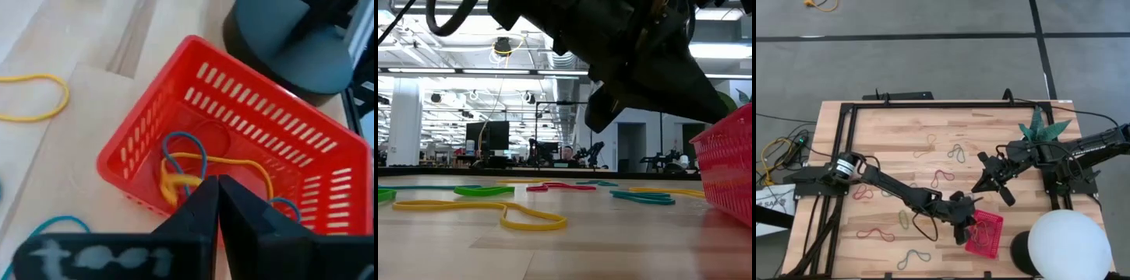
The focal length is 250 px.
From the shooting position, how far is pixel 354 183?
0.547 feet

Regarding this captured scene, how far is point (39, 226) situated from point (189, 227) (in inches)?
4.67

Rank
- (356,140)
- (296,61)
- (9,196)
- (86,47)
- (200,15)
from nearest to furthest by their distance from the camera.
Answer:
(9,196), (356,140), (86,47), (296,61), (200,15)

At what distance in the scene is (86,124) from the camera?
0.589ft

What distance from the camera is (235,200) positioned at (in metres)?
0.080

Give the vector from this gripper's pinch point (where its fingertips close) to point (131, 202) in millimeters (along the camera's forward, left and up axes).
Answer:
(55, 51, -20)

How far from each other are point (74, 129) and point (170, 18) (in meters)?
0.157

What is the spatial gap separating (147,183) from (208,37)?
17.3cm

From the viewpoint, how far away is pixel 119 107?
19.4 centimetres

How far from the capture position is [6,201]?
144mm

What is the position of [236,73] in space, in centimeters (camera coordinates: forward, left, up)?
(17.1, -3.4, 4.5)

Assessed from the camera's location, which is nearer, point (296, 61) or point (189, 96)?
point (189, 96)

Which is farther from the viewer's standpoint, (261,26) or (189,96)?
(261,26)

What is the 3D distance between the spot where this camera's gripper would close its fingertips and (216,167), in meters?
0.085

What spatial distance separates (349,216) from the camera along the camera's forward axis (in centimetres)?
15.7

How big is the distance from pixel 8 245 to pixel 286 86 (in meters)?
0.236

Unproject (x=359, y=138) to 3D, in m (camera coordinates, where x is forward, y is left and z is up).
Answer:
(0.174, -0.123, 0.001)

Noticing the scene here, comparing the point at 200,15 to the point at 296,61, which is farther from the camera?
the point at 200,15

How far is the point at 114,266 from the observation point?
0.036 metres

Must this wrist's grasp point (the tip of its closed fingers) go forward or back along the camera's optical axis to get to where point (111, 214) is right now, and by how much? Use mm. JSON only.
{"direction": "forward", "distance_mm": 49}

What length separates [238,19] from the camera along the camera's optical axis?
0.249 meters

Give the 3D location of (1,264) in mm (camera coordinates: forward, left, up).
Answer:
(131, 95, -64)

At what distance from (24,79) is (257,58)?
18.9 cm

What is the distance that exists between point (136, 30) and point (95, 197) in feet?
0.522

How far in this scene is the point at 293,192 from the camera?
7.98 inches

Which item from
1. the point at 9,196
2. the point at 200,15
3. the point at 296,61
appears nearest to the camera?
the point at 9,196

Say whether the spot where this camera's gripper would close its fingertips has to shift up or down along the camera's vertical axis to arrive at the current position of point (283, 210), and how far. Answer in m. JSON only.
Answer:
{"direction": "down", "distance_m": 0.035}
